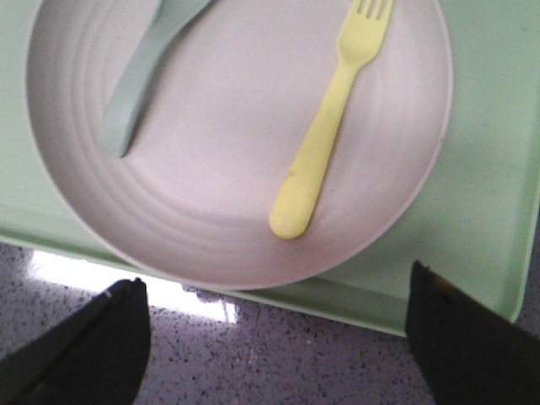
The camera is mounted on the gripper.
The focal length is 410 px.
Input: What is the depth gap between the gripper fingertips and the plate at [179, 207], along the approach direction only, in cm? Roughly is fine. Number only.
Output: 12
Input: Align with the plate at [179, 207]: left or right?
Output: left
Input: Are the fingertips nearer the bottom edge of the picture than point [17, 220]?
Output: yes
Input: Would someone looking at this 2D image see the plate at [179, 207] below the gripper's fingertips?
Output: no
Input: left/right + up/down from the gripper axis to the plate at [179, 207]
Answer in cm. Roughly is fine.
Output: left by 5, down by 2
